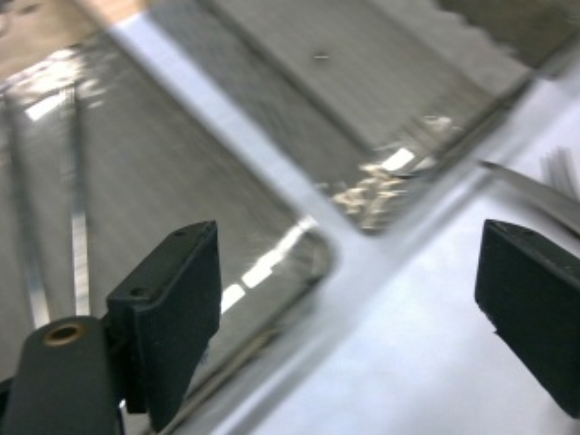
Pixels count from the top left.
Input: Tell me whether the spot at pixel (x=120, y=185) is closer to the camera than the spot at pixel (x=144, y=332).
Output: no
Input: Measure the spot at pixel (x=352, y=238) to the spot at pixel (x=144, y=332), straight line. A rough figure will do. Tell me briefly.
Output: Approximately 0.18 m.
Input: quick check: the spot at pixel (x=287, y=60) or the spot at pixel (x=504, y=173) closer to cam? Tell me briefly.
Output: The spot at pixel (x=504, y=173) is closer.
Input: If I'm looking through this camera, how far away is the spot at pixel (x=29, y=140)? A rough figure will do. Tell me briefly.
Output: The depth is 0.27 m.
